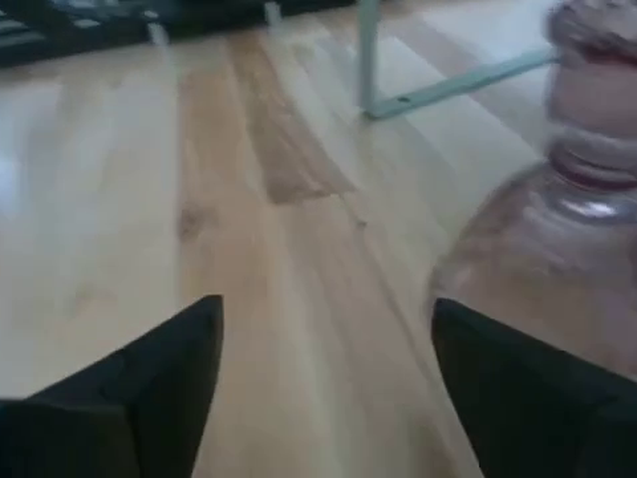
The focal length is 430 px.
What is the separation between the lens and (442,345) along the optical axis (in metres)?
0.098

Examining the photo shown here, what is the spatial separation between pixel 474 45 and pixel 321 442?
0.963 ft

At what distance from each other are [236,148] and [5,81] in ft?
0.871

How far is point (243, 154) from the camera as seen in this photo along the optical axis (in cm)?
22.8

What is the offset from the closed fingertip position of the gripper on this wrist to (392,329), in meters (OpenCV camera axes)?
(0.020, 0.010, 0.030)

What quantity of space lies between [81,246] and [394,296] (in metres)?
0.136

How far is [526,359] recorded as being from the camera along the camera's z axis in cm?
7.3

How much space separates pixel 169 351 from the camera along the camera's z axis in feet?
0.237

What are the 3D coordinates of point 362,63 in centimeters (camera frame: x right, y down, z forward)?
(2.3, -9.3, 22.9)

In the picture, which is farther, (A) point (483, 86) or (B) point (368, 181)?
(A) point (483, 86)

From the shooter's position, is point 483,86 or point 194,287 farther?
point 483,86

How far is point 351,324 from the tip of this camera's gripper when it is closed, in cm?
3.5

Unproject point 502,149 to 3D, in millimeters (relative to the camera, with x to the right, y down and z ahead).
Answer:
(86, -42, 210)

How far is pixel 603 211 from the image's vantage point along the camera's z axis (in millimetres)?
161

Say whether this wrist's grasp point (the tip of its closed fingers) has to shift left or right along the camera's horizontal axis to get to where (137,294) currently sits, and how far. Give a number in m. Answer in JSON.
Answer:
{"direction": "left", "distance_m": 0.072}

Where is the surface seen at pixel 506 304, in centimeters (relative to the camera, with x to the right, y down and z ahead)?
(6.0, 2.1, 14.3)

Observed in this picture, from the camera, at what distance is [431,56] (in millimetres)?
304

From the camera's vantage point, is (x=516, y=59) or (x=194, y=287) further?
(x=516, y=59)

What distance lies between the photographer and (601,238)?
0.160 m

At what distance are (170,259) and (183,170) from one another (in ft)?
0.220

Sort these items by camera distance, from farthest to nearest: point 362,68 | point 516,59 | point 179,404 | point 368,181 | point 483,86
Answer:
point 516,59 > point 483,86 > point 362,68 > point 368,181 > point 179,404

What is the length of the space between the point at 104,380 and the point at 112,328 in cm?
9.6

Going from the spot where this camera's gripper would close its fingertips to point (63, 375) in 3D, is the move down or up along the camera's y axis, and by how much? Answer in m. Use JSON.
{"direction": "down", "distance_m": 0.026}

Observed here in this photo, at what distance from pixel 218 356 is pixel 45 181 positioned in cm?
18.9

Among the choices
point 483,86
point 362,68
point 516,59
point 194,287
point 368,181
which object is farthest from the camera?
point 516,59

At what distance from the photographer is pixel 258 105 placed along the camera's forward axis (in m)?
0.272

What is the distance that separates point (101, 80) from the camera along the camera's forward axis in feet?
1.089
